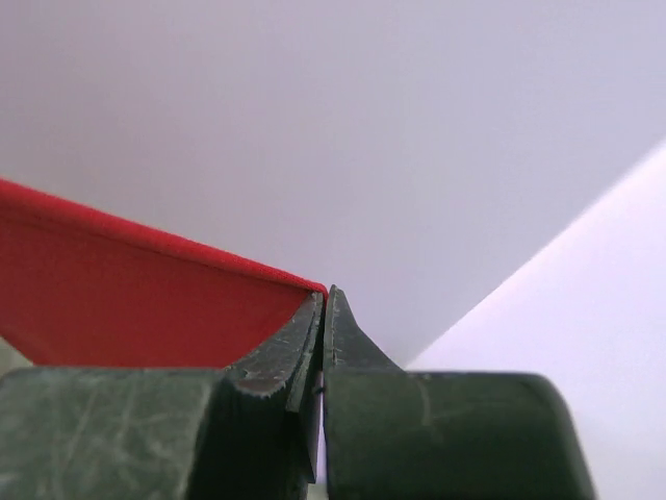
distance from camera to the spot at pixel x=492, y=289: 23.3 in
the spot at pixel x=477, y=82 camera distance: 15.2 in
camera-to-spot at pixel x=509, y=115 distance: 15.9 in
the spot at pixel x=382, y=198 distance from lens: 19.4 in
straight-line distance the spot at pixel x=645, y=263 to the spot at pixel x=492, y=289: 8.8 in
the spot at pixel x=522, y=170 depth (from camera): 17.6 in
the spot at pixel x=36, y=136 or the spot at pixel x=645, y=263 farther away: the spot at pixel x=36, y=136
